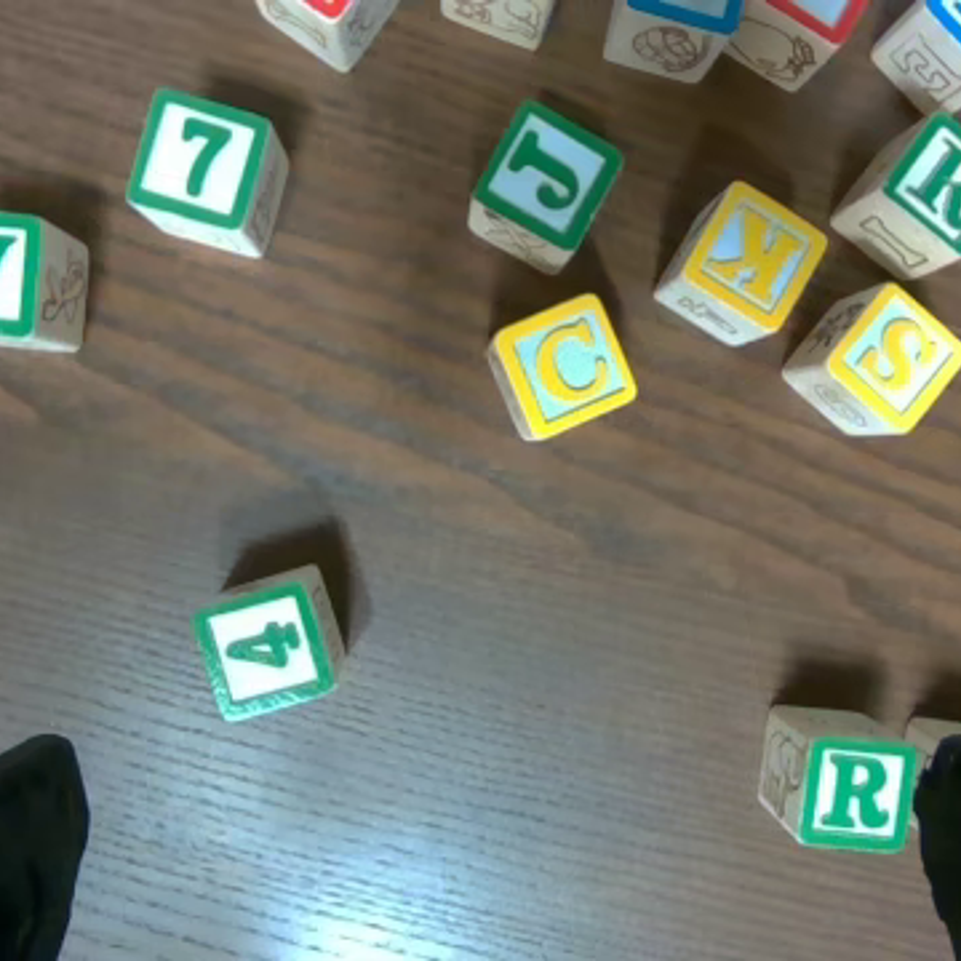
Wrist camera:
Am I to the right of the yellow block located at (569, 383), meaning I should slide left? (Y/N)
N
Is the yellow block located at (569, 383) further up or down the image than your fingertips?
up
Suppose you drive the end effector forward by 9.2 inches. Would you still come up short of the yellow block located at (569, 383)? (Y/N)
N
